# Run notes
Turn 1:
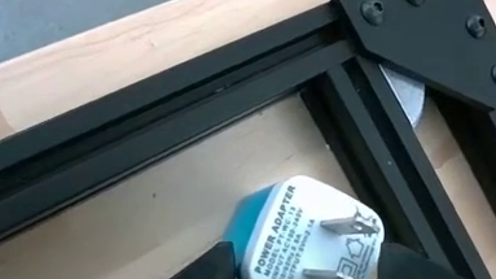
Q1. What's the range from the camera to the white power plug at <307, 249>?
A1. 10.0 centimeters

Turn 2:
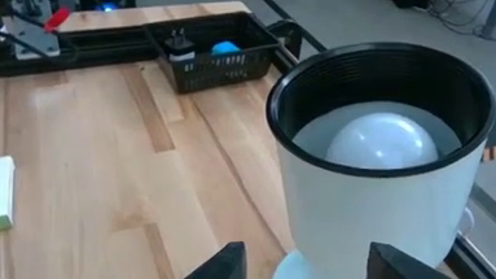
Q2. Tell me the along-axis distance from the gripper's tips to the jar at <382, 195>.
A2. 7.1 centimeters

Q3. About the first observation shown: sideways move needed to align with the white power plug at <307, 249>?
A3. 0.3 centimeters left

